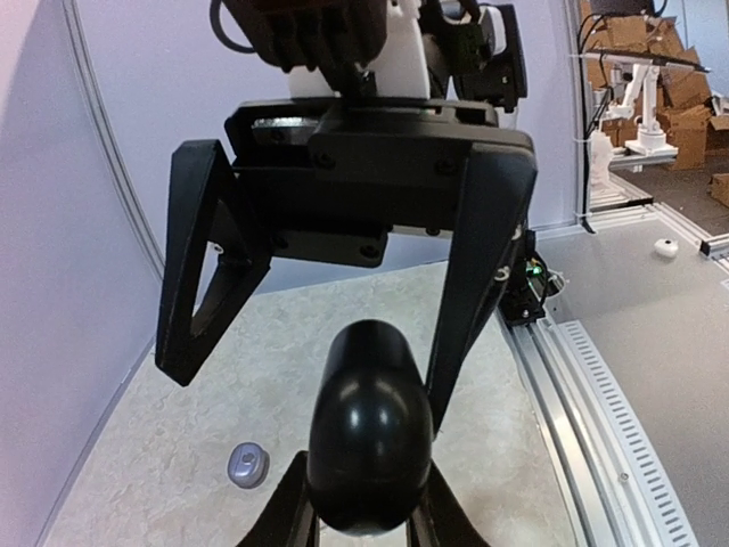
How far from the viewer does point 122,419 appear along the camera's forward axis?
57.0 cm

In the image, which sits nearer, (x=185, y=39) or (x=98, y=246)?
(x=185, y=39)

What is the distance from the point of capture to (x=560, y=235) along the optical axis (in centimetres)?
78.8

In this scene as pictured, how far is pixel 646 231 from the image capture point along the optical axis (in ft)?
2.343

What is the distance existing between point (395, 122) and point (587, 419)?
17.97 inches

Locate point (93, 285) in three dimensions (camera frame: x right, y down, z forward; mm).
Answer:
(-543, 34, 660)

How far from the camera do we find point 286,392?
571mm

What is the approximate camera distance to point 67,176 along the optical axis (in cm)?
61.5

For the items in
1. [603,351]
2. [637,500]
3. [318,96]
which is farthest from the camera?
[603,351]

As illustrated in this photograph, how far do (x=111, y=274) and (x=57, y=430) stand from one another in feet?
1.168

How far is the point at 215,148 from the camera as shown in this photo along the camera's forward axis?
119mm

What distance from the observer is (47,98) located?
21.65 inches

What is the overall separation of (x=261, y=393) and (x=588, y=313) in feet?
1.780

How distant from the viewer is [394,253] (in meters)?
0.868

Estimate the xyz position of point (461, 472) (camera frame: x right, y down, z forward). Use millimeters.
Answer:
(115, 233, 393)

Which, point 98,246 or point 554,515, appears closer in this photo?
point 554,515

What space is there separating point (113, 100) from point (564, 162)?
101.9cm
